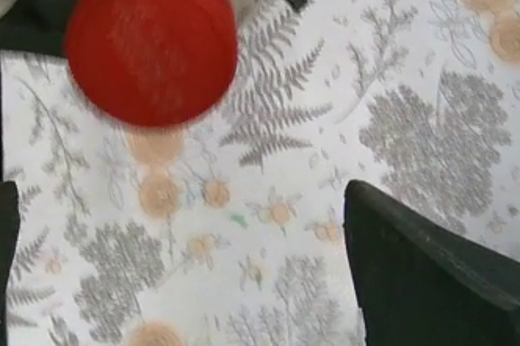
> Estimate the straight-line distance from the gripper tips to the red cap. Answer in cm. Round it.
roughly 4 centimetres
